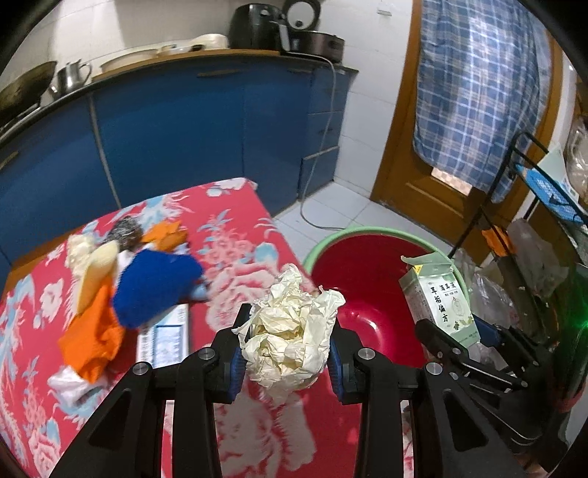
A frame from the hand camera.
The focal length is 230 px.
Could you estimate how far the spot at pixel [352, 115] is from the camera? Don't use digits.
one hundred fourteen centimetres
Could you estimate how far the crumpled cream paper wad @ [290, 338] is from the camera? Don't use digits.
nine centimetres
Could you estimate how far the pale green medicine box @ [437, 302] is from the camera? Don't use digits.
sixteen centimetres
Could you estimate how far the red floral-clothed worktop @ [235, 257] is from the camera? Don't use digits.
twenty-six centimetres
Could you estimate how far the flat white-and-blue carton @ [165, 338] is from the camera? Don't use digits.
sixteen centimetres
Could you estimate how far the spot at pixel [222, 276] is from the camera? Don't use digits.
twenty-four centimetres
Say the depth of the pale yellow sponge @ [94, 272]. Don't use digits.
fifteen centimetres
